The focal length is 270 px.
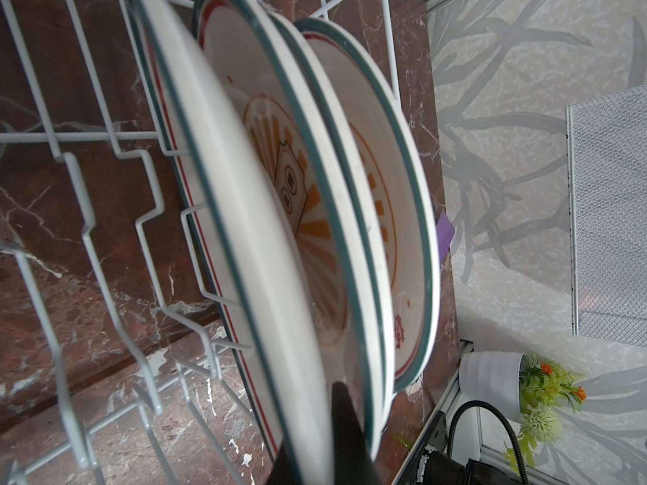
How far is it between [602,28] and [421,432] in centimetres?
68.5

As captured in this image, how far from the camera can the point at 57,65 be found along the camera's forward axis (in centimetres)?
15.9

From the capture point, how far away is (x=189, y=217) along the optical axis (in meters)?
0.204

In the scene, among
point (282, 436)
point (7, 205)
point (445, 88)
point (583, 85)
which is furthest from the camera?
point (445, 88)

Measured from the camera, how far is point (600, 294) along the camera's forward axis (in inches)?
17.93

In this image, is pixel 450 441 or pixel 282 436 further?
pixel 450 441

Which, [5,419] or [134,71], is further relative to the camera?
[134,71]

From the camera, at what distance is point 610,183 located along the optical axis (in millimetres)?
454

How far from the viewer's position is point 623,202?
1.483ft

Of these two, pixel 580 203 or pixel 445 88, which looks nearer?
pixel 580 203

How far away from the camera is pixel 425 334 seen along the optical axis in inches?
4.14

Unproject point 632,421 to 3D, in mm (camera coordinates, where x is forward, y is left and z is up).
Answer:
(522, -586, -316)

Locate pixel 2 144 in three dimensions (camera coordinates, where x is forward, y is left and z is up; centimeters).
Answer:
(14.5, 16.9, 4.8)

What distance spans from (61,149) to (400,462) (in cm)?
54.3

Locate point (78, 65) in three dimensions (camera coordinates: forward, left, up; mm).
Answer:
(166, 148, 100)

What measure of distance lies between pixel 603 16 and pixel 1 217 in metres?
0.736

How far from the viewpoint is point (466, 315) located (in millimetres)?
685

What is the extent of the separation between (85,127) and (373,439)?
218mm

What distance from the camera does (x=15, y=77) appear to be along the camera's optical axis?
148mm

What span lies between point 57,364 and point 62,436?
40 mm

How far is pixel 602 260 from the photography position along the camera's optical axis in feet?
1.570

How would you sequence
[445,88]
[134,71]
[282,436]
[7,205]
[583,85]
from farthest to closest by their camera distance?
[445,88]
[583,85]
[134,71]
[7,205]
[282,436]

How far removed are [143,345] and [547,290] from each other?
0.690m
